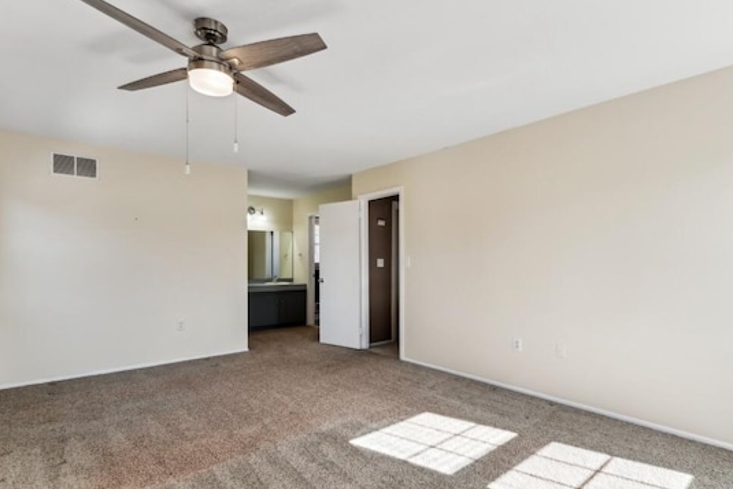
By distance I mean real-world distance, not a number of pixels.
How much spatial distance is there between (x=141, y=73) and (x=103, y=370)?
3306 millimetres

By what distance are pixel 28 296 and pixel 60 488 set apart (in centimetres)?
264

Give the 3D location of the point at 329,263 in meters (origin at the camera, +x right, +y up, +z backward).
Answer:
(-0.51, -0.28, -5.90)

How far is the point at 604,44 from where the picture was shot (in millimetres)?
2271

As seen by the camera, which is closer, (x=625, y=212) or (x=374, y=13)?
(x=374, y=13)

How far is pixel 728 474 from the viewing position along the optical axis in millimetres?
2101

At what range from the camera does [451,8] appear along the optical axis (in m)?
2.00

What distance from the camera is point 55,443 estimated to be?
9.23 feet

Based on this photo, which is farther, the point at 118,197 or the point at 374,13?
the point at 118,197

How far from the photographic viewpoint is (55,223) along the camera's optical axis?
432 cm

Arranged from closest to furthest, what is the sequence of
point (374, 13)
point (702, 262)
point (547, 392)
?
1. point (374, 13)
2. point (702, 262)
3. point (547, 392)

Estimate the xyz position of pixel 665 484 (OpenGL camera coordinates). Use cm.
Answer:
(161, -129, -204)

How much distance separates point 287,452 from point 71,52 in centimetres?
270

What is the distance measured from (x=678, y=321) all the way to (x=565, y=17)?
2096mm

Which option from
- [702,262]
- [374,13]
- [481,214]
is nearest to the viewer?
[374,13]

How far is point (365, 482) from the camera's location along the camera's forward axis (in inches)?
85.8

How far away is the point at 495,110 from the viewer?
3281 millimetres

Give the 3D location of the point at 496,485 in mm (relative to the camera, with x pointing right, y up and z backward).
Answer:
(701, -1293, -2100)

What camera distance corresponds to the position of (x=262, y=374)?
4345 millimetres

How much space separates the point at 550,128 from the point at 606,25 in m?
1.37

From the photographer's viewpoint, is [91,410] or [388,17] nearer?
[388,17]

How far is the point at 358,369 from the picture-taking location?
449 cm

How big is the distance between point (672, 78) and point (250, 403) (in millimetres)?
3993
